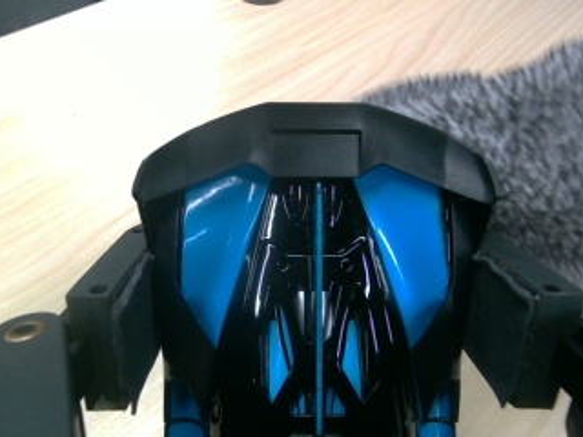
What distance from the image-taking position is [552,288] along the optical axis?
0.066 metres

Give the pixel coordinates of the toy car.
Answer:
[317, 274]

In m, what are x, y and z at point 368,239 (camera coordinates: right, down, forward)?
(0.014, 0.004, 0.074)

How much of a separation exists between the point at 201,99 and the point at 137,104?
0.151 ft

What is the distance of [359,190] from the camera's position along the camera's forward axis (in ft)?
0.242

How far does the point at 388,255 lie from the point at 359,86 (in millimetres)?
263

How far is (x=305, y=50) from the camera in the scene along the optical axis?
0.333 metres

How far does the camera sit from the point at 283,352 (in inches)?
2.90

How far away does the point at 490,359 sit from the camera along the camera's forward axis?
0.246 ft

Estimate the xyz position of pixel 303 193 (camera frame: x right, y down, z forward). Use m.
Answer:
(0.002, -0.005, 0.074)

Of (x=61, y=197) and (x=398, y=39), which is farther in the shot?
(x=398, y=39)

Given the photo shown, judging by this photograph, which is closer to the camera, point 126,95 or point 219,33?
point 126,95

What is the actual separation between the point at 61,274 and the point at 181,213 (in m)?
0.165

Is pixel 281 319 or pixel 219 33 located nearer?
pixel 281 319

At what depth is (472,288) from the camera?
81mm

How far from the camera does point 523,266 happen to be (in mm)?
74

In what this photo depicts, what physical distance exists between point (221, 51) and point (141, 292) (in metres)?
0.296

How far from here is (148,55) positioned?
0.313m
